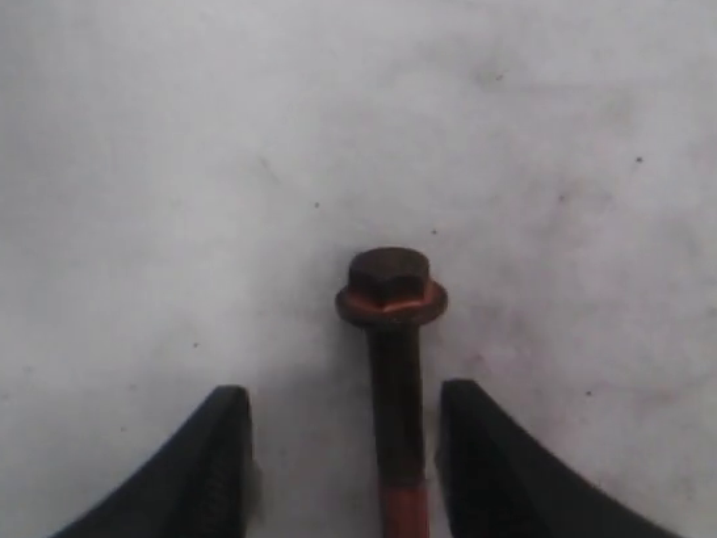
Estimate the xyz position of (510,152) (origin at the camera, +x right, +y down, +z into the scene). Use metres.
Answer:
(0.029, -0.022, 0.123)

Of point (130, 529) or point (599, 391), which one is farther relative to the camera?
point (599, 391)

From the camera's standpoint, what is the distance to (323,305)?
0.129 m

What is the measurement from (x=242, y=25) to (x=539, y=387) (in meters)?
0.093

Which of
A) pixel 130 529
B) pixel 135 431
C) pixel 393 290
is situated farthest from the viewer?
pixel 135 431

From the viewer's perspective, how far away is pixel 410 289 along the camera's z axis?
4.45 inches

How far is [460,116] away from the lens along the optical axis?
0.395ft

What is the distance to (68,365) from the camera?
5.04 inches

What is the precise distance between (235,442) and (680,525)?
0.353ft

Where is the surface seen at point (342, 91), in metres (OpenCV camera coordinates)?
(-0.003, -0.033, 0.118)

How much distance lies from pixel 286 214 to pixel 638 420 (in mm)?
87

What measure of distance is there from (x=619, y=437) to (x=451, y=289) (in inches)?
2.00

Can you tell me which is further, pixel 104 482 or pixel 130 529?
pixel 104 482

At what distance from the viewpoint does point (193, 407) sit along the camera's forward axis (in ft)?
0.435

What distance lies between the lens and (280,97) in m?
0.117

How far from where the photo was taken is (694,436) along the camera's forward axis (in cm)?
14.3

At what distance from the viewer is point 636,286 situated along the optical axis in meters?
0.133

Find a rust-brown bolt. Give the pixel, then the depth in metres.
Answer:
(397, 399), 0.123 metres
